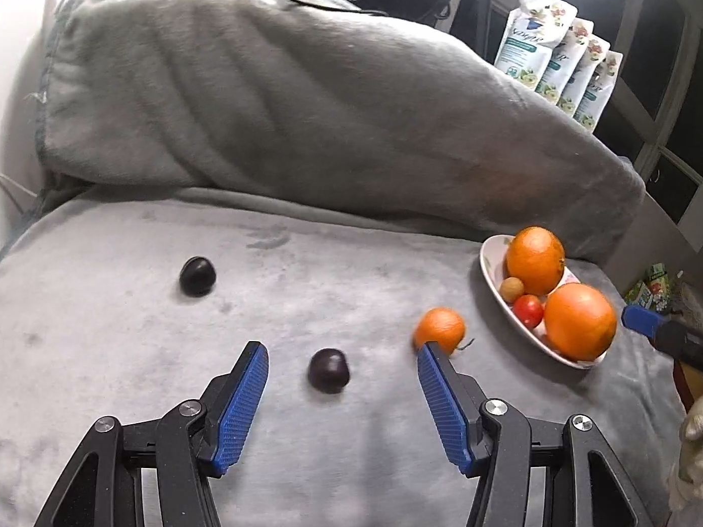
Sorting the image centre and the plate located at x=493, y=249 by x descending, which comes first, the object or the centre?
the object
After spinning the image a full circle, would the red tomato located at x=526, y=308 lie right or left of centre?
right
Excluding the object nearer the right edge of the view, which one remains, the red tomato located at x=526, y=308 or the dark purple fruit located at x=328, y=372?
the dark purple fruit
